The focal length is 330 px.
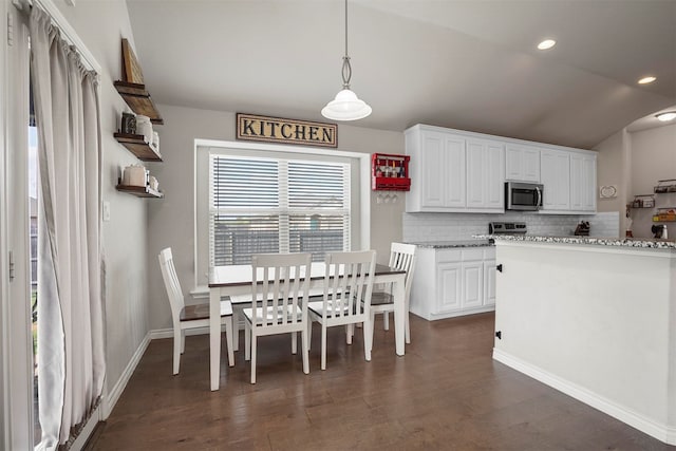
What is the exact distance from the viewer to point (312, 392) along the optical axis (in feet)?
7.54

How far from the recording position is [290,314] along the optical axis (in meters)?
2.69

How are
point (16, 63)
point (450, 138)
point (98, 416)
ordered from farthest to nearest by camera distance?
1. point (450, 138)
2. point (98, 416)
3. point (16, 63)

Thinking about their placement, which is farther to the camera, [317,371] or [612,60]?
[612,60]

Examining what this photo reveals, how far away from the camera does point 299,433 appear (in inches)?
72.9

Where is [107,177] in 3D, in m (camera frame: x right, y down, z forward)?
(-1.47, -0.30, 2.09)

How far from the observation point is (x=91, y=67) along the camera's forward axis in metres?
1.86

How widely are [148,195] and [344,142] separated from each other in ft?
7.54

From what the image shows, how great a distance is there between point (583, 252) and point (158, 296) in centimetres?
372

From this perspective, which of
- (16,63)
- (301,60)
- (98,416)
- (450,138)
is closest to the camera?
(16,63)

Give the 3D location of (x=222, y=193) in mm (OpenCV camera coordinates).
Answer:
(-1338, -366, 3779)

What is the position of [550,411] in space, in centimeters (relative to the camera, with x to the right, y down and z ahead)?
(135, 118, 207)

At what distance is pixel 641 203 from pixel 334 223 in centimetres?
531

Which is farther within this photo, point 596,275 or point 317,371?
point 317,371

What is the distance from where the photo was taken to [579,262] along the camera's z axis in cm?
224

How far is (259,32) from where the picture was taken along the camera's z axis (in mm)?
2820

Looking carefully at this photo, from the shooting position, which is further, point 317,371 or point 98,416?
point 317,371

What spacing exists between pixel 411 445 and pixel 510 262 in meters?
1.68

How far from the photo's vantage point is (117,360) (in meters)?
2.26

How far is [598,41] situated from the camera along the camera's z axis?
3.29 meters

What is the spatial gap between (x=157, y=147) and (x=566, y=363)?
3.70 meters

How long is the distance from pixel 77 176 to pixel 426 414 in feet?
7.68

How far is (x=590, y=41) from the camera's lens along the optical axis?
10.8 ft
